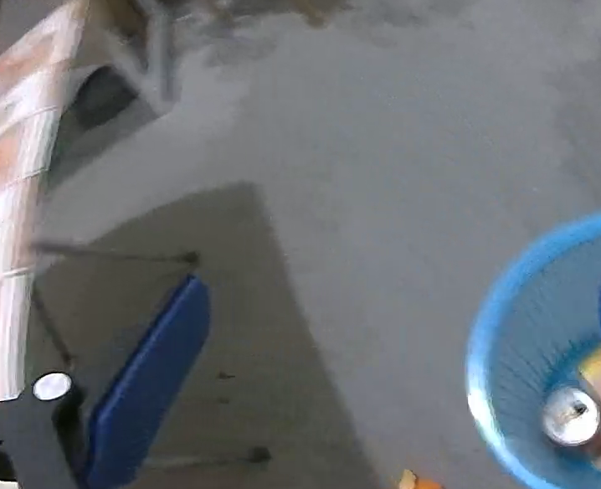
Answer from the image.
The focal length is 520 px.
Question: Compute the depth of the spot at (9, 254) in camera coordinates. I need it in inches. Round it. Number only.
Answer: 12

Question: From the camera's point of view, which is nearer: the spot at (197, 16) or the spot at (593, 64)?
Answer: spot at (593, 64)

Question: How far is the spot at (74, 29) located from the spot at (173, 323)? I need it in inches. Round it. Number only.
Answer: 21

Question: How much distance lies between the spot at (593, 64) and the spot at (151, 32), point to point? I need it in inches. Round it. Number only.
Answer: 52

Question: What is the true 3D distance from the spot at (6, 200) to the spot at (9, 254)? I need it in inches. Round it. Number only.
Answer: 3

